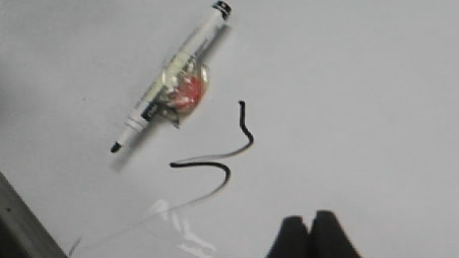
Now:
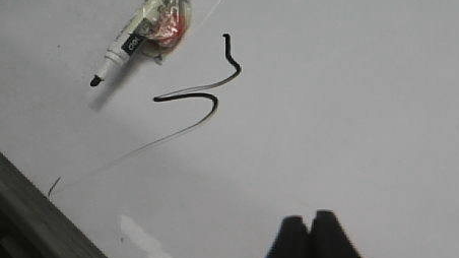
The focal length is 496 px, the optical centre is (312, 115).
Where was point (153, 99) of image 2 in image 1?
[170, 164]
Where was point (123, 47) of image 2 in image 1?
[142, 115]
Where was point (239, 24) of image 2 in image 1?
[254, 91]
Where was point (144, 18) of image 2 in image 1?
[164, 86]
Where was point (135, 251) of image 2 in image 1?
out of view
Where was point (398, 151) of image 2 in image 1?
[399, 244]
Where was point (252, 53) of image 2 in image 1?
[265, 124]
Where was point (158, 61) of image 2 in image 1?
[176, 125]
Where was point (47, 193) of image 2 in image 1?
[68, 253]
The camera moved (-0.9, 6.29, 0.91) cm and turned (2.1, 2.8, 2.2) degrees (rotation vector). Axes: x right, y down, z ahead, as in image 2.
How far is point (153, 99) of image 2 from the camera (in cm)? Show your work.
In image 1: (170, 164)
Lens distortion: small
Corrected for the turn = (170, 164) rotated by (-2.1, -2.8, -2.2) degrees = (145, 189)
Parallax in y = 189 - 99 = 90 px
Pixels from centre = 189 - 115 = 74 px
Depth = (focal length * move down - pixels from centre * move ahead) / parallax = (496 * 6.29 - 74 * 0.91) / 90 = (3119.84 - 67.34) / 90 = 3052.5 / 90 = 33.9 cm
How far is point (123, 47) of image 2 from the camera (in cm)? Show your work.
In image 1: (142, 115)
Lens distortion: small
Corrected for the turn = (142, 115) rotated by (-2.1, -2.8, -2.2) degrees = (115, 140)
Parallax in y = 140 - 47 = 93 px
Pixels from centre = 140 - 115 = 25 px
Depth = (focal length * move down - pixels from centre * move ahead) / parallax = (496 * 6.29 - 25 * 0.91) / 93 = (3119.84 - 22.75) / 93 = 3097.09 / 93 = 33.3 cm
